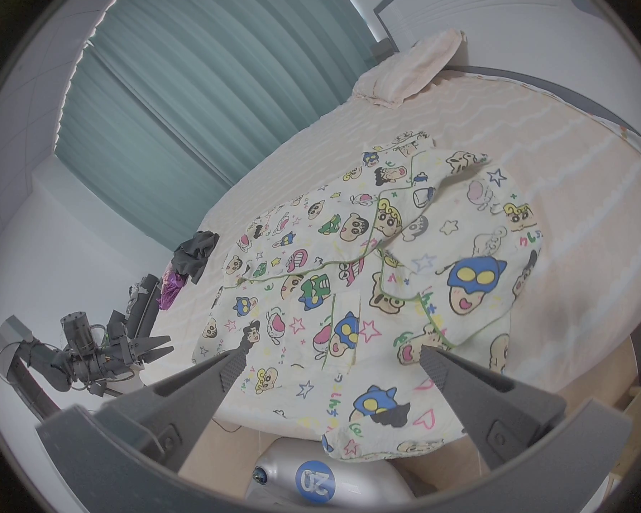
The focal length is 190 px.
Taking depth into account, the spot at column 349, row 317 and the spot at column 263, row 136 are 1.693 m apart.
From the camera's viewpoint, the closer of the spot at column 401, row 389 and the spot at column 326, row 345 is the spot at column 401, row 389.
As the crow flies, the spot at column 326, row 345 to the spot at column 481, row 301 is 0.164 m.
